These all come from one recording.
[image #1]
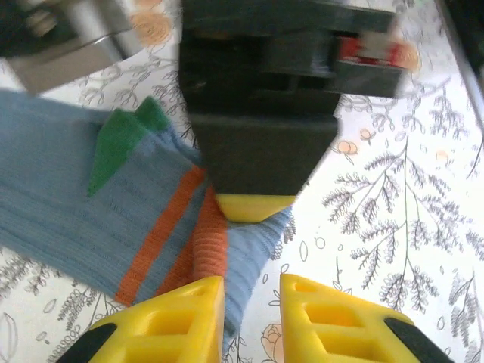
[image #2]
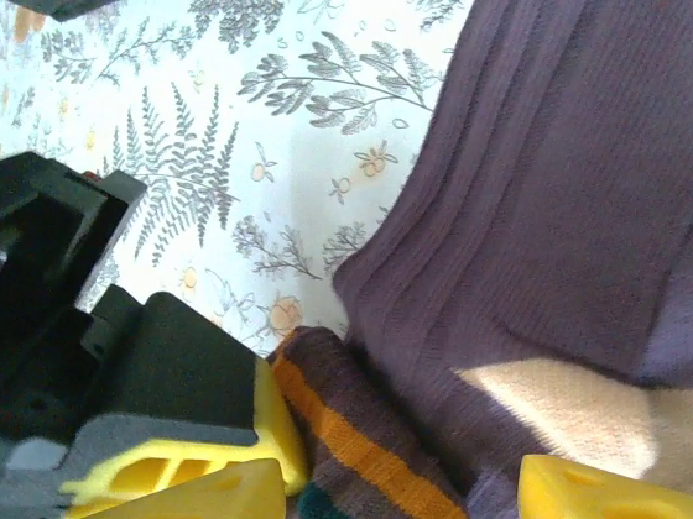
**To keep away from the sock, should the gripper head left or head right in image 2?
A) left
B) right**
A) left

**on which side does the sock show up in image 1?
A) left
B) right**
A) left

